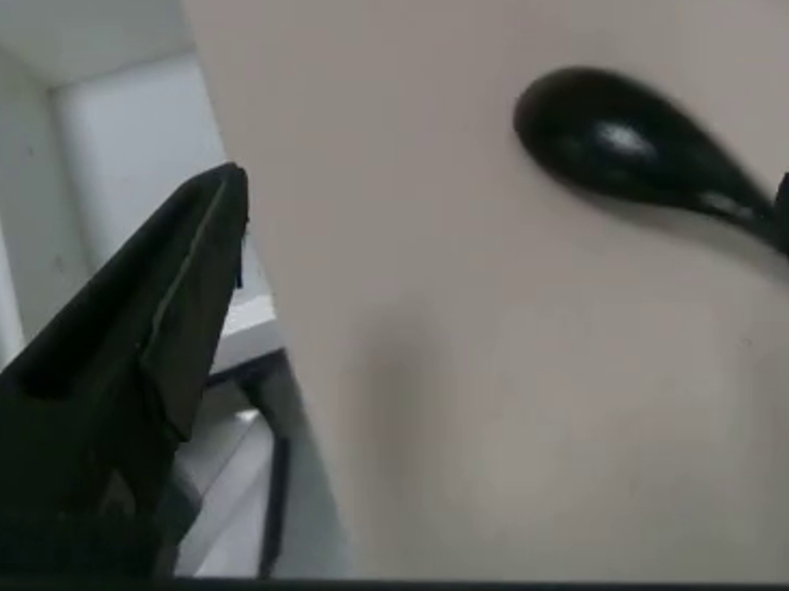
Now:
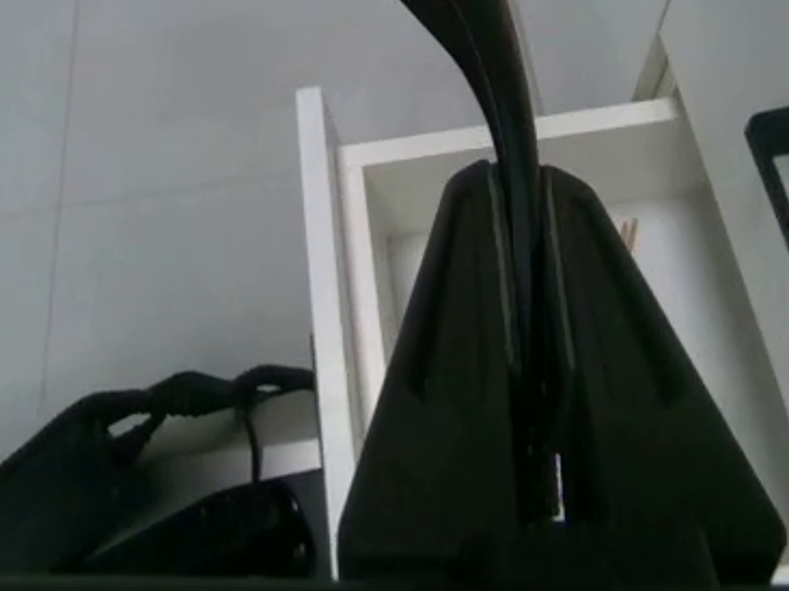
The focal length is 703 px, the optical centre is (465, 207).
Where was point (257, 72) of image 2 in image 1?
out of view
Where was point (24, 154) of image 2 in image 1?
out of view
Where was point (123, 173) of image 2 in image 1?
out of view
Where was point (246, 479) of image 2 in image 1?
out of view
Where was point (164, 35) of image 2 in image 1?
out of view
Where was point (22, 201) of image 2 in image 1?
out of view
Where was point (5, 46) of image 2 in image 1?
out of view
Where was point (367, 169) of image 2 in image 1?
out of view
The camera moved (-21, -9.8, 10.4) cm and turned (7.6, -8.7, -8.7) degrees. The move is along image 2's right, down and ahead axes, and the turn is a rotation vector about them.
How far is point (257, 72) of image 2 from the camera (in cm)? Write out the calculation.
In image 1: out of view, so can't triangulate
Estimated depth ≈ 113.0 cm
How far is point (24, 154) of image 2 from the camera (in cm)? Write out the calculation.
In image 1: out of view, so can't triangulate
Estimated depth ≈ 110.3 cm
